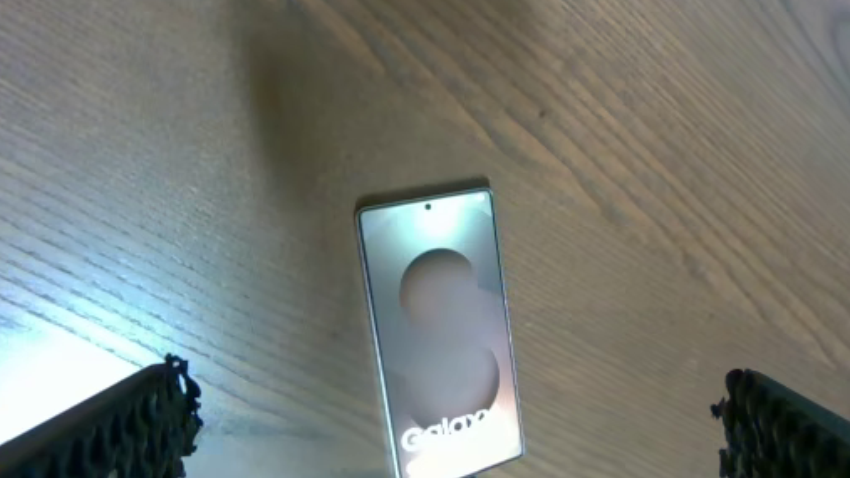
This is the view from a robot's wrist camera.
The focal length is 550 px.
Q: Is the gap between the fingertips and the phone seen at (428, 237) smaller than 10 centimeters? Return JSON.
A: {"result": false}
